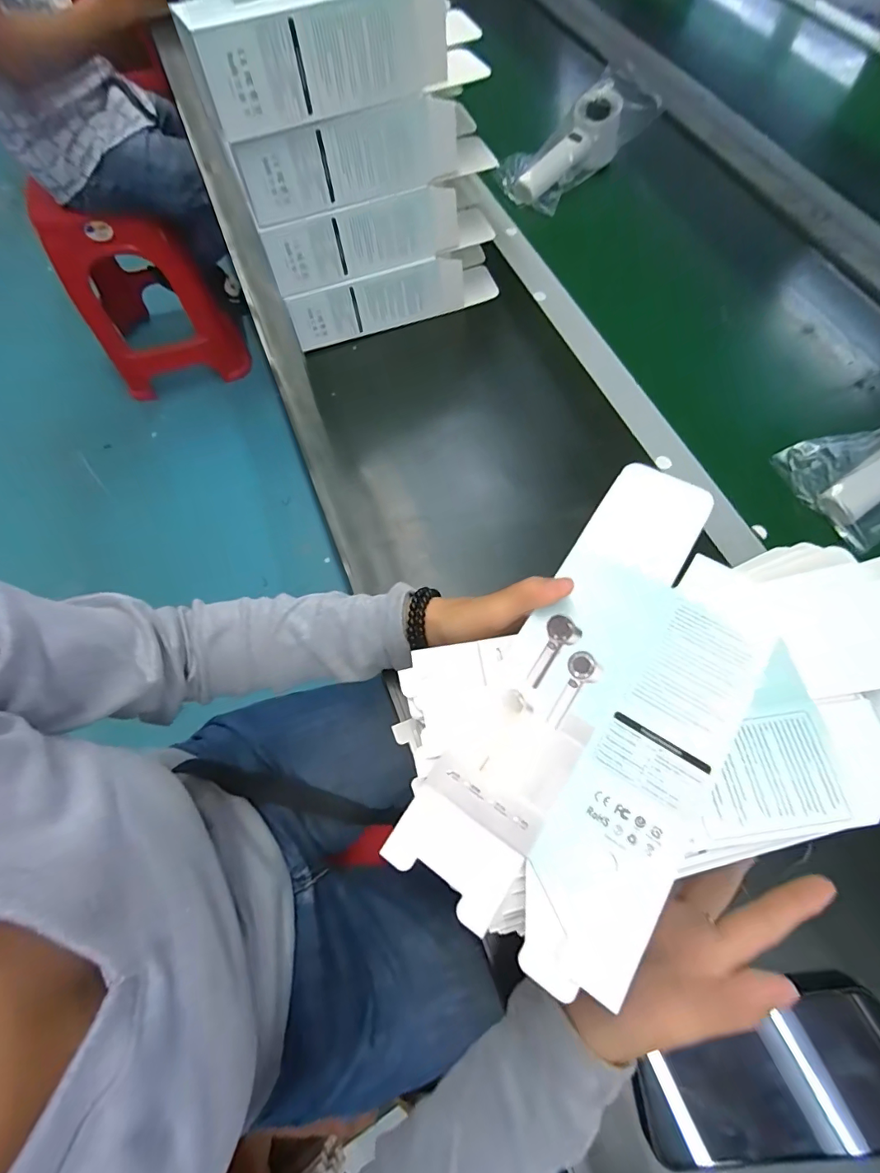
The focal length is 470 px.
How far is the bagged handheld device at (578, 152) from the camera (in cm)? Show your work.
Edge pixels: (510, 200), (638, 85)
Physical size ~ 21.9 cm
Apparent size = sqrt((638 - 510)**2 + (200 - 85)**2) = 172 px
Distance = focal length * physical size / apparent size = 470 * 21.9 / 172 = 59.8 cm
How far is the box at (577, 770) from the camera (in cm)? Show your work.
Edge pixels: (667, 476), (473, 934)
Physical size ~ 26.0 cm
Apparent size = sqrt((667 - 473)**2 + (934 - 476)**2) = 497 px
Distance = focal length * physical size / apparent size = 470 * 26.0 / 497 = 24.6 cm
